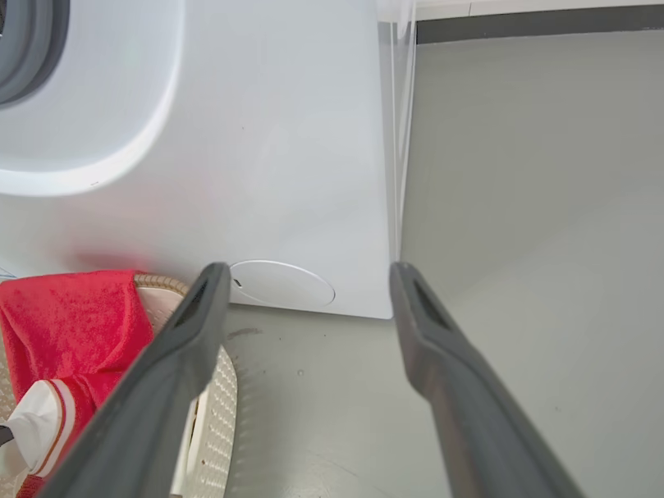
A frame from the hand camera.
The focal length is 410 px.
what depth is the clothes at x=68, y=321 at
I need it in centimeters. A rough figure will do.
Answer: Around 39 cm.
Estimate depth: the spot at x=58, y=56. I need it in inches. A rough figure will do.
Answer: Maybe 9 in.
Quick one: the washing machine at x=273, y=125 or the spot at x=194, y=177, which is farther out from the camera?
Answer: The farther one is the spot at x=194, y=177.
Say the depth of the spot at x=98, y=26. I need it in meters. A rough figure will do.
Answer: The spot at x=98, y=26 sits about 0.22 m away.
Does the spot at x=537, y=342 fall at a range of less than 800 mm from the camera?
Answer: Yes
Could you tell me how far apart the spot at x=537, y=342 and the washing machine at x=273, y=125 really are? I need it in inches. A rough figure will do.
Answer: Approximately 15 in.
